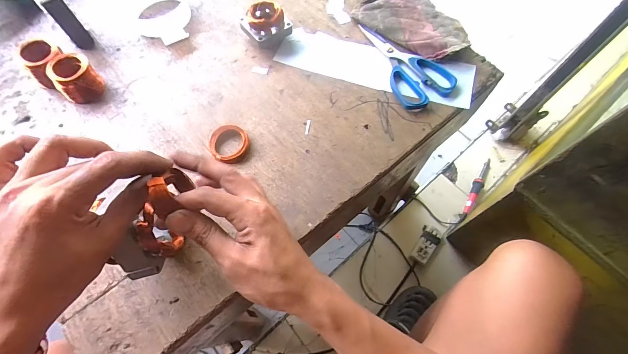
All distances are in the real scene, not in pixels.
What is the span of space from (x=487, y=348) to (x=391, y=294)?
0.467m

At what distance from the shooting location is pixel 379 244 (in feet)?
2.794

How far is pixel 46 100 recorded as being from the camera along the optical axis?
43.4 centimetres

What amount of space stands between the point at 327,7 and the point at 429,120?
26.7 cm

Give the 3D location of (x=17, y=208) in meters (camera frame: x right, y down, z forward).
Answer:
(-0.180, 0.019, 0.187)

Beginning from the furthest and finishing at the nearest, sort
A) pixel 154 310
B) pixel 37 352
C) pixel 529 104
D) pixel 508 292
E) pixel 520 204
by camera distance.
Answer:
pixel 529 104, pixel 520 204, pixel 508 292, pixel 154 310, pixel 37 352

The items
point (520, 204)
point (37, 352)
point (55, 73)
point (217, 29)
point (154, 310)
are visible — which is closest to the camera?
point (37, 352)

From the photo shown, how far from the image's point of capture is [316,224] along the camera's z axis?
36.2 centimetres

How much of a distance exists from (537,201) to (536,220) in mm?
57

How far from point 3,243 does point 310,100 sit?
34.6 centimetres

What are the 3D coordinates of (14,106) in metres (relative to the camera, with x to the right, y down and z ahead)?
(-0.418, -0.099, 0.432)

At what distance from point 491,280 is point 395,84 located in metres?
0.287

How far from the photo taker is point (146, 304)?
32.3 centimetres

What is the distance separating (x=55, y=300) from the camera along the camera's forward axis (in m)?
0.209

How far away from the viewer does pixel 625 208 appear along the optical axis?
42.1cm

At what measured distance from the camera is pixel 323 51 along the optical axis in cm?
47.4

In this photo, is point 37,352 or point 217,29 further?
point 217,29

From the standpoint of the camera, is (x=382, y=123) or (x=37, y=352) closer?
(x=37, y=352)

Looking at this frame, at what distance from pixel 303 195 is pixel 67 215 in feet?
0.761

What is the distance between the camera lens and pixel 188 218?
9.64 inches

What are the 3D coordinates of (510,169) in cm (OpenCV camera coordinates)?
(62.6, -2.3, 98.0)

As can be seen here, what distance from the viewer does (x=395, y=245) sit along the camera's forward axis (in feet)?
2.795

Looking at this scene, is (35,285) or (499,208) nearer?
(35,285)
